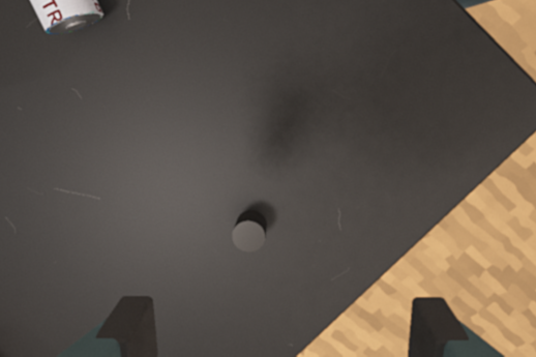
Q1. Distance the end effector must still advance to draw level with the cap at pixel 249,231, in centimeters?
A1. 9.0 cm

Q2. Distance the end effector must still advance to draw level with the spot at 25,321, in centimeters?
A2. 10.8 cm

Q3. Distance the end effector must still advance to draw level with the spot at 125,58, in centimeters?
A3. 10.7 cm

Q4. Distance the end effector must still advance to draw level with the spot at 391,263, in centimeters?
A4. 10.5 cm

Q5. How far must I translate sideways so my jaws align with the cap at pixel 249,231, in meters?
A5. 0.017 m left

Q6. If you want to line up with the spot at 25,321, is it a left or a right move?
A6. left

